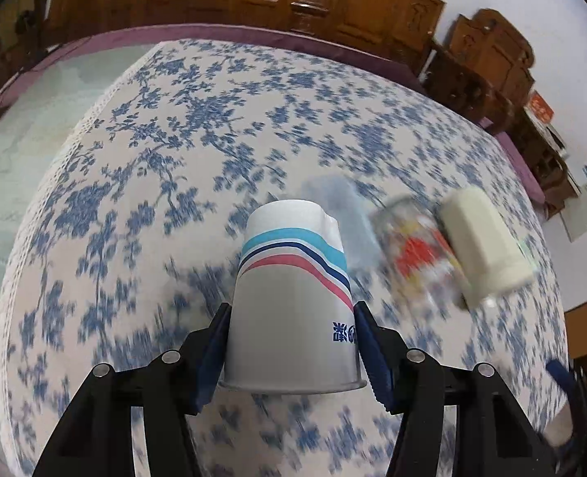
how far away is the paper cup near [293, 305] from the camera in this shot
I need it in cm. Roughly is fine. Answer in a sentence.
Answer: Its depth is about 9 centimeters.
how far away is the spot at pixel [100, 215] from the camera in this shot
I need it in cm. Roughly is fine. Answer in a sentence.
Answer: Its depth is about 19 centimeters.
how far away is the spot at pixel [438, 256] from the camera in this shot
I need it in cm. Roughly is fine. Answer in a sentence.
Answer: Its depth is about 19 centimeters.
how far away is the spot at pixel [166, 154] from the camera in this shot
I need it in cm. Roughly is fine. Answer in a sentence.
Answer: Its depth is about 24 centimeters.
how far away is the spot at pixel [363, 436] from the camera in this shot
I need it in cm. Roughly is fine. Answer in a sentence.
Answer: Its depth is about 16 centimeters.
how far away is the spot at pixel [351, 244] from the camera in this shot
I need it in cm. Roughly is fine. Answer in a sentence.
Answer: Its depth is about 18 centimeters.
